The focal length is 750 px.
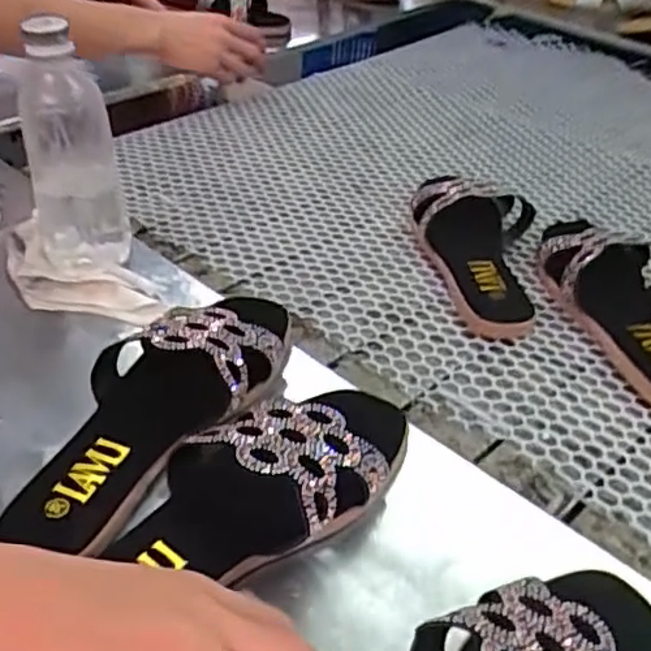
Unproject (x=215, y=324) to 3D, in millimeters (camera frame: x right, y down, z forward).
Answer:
(-69, 0, 467)

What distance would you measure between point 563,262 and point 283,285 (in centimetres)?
23.5

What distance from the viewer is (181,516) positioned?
1.285 feet

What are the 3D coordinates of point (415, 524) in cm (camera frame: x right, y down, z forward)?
(5.1, 11.2, 41.4)

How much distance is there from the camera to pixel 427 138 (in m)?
0.89

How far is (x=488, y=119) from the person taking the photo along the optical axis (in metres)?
0.90

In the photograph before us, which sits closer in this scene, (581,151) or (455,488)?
(455,488)

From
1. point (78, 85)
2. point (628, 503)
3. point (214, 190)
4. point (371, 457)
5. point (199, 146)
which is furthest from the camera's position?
point (199, 146)

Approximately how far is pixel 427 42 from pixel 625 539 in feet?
3.09

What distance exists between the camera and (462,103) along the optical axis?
0.95 metres

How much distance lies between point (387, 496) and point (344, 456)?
0.182 ft

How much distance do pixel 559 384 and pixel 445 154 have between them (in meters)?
0.40

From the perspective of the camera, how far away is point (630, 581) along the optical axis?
1.196ft

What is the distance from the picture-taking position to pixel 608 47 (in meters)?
1.08

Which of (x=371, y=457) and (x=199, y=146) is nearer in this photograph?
(x=371, y=457)

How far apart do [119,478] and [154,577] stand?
128 mm

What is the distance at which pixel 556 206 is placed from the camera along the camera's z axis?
75.1 cm

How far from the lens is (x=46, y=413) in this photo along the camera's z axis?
46.8cm

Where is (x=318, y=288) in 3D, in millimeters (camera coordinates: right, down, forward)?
(-6, -31, 635)

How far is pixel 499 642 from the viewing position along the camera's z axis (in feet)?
0.95

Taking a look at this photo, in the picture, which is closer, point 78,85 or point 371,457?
point 371,457

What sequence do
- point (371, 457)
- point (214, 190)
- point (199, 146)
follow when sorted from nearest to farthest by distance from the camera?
point (371, 457)
point (214, 190)
point (199, 146)

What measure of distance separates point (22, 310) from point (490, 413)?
1.139 feet
